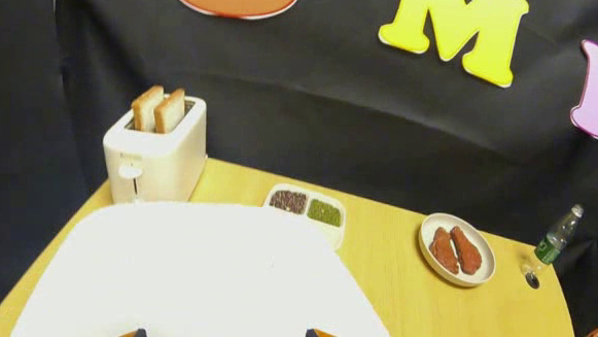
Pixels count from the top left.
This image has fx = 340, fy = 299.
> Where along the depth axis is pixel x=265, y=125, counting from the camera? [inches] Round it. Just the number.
28
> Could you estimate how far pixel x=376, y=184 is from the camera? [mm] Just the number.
791
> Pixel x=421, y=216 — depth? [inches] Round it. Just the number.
27
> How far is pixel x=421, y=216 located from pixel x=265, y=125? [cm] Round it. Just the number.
41
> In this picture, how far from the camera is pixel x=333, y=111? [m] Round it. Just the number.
0.70
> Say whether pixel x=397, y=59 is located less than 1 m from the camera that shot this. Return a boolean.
True
